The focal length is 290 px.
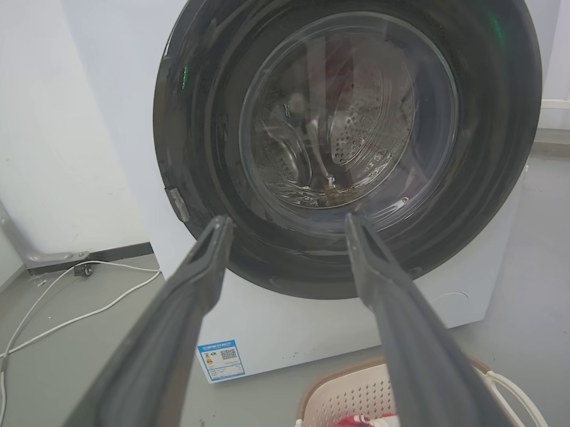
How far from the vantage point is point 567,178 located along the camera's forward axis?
115.9 centimetres

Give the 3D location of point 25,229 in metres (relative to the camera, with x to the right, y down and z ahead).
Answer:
(-0.944, 0.057, 1.058)

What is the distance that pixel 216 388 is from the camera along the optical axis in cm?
63.9

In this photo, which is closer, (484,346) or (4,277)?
(484,346)

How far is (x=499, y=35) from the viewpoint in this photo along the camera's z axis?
0.322 m

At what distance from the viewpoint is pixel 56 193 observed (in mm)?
1011

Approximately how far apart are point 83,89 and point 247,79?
30.82 inches

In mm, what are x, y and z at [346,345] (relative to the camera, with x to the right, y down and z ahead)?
(130, 279, 618)

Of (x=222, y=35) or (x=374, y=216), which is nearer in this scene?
(x=222, y=35)

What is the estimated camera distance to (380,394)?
0.485 metres

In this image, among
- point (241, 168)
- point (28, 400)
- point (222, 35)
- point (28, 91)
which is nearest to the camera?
point (222, 35)

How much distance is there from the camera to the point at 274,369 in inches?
24.59

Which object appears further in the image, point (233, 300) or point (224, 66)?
point (233, 300)

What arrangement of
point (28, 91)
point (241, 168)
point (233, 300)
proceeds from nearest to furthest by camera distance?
point (241, 168), point (233, 300), point (28, 91)

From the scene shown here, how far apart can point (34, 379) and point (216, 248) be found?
3.201 ft

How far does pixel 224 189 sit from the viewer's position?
1.290 feet

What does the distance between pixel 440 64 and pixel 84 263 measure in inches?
51.04

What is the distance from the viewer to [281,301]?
20.77 inches

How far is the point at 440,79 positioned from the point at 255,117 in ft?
0.825

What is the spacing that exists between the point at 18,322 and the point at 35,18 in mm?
914

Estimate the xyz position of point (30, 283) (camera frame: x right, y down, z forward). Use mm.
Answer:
(-967, 266, 1110)

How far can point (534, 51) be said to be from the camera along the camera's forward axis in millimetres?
324

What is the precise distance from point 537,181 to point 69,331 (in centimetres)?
182.6
